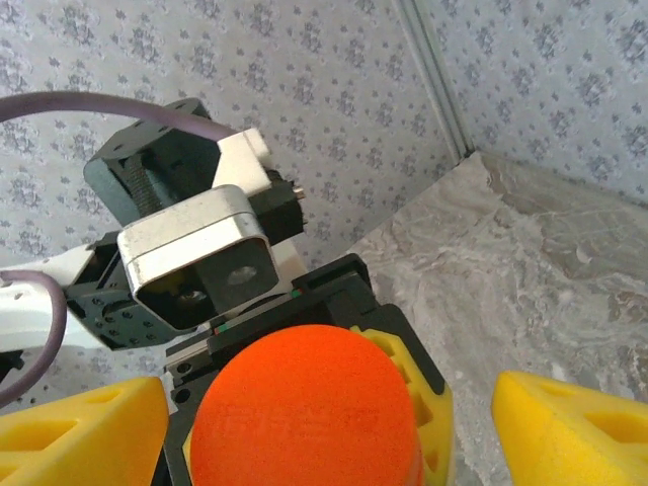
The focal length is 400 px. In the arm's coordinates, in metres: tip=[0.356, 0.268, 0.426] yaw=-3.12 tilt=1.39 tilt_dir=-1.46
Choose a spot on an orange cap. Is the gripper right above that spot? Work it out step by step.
Orange cap: at (309, 407)
Spot straight below the gripper: (329, 393)
Offset right in the image ≈ 0.000 m
Offset up in the image ≈ -0.009 m
Image right, in the arm's axes = (cos(yaw), sin(yaw)) = (cos(-3.12), sin(-3.12)) = (-1.000, -0.022)
Image up, in the arm's axes = (-sin(yaw), cos(yaw)) = (0.022, -1.000)
Move = offset right × image right + offset up × image up = 0.000 × (-1.000, -0.022) + (-0.009) × (0.022, -1.000) = (0.000, 0.009) m
Target = tip + move = (0.356, 0.268) + (0.000, 0.009) = (0.356, 0.277) m
Length of the move = √(0.000² + 0.009²) = 0.009 m
Lined up (within 0.02 m)? 0.009 < 0.02, so yes
